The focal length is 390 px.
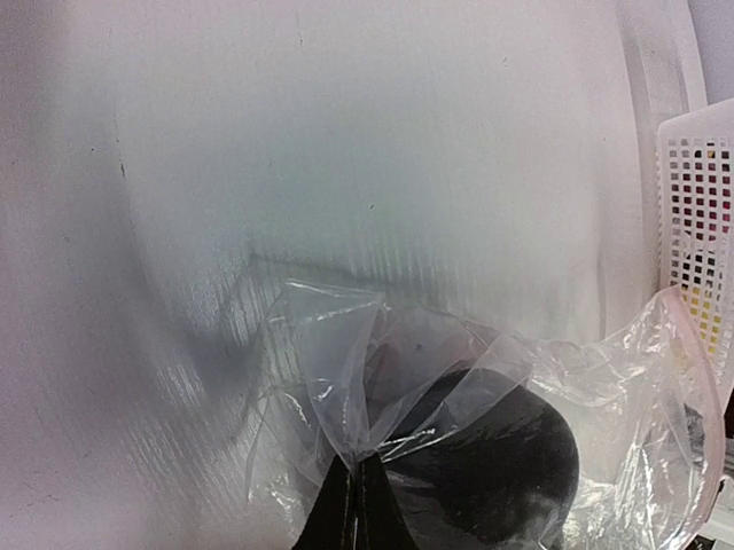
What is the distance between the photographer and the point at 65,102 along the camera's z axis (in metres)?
0.08

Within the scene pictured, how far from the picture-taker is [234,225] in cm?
11.1

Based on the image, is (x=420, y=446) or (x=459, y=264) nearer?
(x=420, y=446)

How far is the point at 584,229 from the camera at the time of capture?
21.5 cm

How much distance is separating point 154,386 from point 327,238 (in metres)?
0.07

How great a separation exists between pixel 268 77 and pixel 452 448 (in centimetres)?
12.9

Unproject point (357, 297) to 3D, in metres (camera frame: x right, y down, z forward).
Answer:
(0.000, 0.010, 0.136)

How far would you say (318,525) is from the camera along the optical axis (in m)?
0.06

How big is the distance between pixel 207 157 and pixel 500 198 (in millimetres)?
126

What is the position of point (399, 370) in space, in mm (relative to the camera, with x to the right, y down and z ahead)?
(16, 38, 140)

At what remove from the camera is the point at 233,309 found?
0.374 feet

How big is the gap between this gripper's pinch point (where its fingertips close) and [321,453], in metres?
0.05

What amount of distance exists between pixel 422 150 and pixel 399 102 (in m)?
0.02

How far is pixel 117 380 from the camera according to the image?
9.8 centimetres

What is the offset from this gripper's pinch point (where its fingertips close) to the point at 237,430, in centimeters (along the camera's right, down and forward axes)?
(-3.9, 0.1, 2.6)

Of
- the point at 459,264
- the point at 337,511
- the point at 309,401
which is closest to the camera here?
the point at 337,511

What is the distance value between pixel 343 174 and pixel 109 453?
4.71 inches

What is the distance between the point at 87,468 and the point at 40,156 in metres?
0.10

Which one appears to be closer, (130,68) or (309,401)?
(130,68)

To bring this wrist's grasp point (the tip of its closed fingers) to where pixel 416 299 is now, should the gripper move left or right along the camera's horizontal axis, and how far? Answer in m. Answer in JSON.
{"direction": "right", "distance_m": 0.024}

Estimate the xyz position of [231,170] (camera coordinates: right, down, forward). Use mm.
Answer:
(-36, -29, 108)

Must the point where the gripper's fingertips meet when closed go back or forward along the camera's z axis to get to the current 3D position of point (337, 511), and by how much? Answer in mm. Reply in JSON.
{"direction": "back", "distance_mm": 27}

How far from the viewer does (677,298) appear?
0.29 metres

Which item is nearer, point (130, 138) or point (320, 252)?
point (130, 138)

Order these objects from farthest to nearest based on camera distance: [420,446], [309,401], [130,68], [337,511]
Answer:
[309,401] → [420,446] → [130,68] → [337,511]

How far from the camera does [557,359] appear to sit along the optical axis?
0.714ft

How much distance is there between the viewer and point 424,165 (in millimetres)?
144
